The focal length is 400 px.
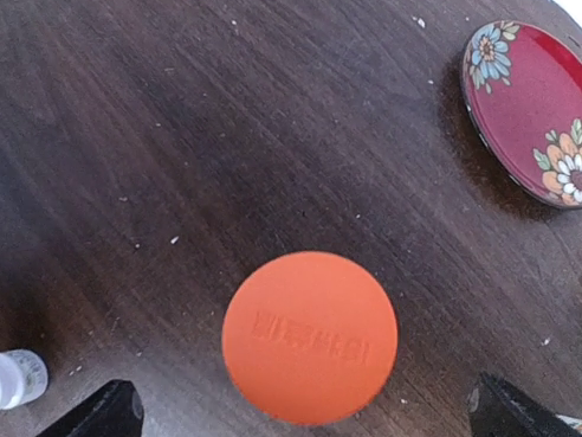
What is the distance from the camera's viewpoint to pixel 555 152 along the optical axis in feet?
0.834

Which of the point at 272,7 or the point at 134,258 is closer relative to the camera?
the point at 134,258

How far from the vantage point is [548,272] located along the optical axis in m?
0.241

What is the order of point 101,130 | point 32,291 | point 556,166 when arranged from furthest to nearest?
point 556,166
point 101,130
point 32,291

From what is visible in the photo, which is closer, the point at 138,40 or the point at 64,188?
the point at 64,188

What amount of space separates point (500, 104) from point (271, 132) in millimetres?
169

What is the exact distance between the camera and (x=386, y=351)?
11.2 centimetres

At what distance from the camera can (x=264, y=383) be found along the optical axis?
0.108 metres

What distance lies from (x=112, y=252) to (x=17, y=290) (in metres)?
0.068

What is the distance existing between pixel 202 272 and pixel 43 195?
0.111m

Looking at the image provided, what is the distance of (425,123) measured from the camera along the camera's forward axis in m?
0.252

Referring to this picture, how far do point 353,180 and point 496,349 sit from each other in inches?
5.65

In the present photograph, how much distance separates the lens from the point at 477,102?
0.803ft

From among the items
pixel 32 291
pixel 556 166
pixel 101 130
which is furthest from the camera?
pixel 556 166

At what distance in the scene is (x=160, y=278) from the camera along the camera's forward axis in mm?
212

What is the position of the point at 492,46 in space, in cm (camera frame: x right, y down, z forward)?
(15.7, -13.1, 26.4)

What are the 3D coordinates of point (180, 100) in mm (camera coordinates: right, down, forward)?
(-69, -73, 235)

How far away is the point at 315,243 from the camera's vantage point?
0.227 meters

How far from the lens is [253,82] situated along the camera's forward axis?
244 mm

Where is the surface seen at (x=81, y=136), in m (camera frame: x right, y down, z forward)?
(-0.131, -0.049, 0.223)

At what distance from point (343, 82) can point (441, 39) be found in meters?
0.096

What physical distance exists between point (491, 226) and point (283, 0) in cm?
21.5

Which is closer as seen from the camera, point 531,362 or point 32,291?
point 32,291
